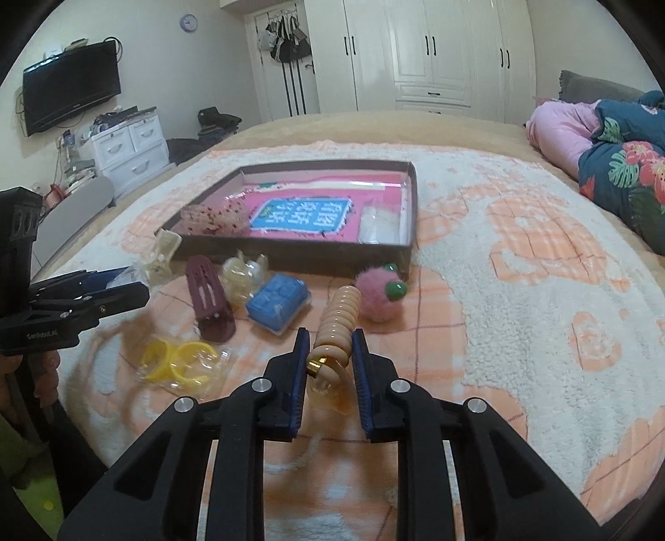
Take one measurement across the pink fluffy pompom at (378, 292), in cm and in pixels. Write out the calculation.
Physical size ≈ 3.8 cm
Opposite edges: (376, 268), (381, 322)
Size in pixels = √((381 - 376)² + (322 - 268)²) = 54 px
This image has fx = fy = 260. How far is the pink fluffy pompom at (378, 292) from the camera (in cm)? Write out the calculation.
Depth = focal length · physical size / size in pixels = 260 · 3.8 / 54 = 18.3 cm
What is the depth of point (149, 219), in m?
0.398
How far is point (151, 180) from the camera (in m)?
1.243
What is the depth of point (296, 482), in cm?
9.7
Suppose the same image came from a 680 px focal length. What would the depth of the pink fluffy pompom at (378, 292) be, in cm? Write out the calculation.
Depth = focal length · physical size / size in pixels = 680 · 3.8 / 54 = 47.9 cm
